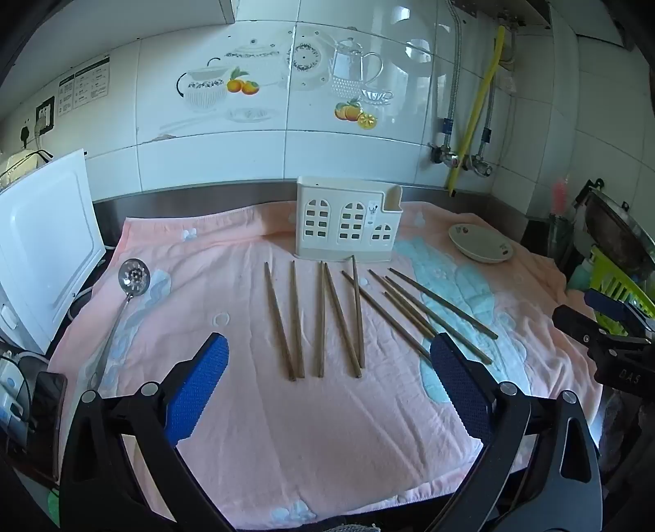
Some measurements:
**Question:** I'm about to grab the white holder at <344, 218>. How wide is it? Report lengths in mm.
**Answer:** I'd put it at 190mm.

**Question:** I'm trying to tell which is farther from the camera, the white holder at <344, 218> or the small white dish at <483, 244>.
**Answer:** The small white dish is more distant.

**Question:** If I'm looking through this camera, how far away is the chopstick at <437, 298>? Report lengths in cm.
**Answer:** Around 40.6cm.

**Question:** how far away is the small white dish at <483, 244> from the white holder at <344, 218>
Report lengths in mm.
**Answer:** About 421mm apart.

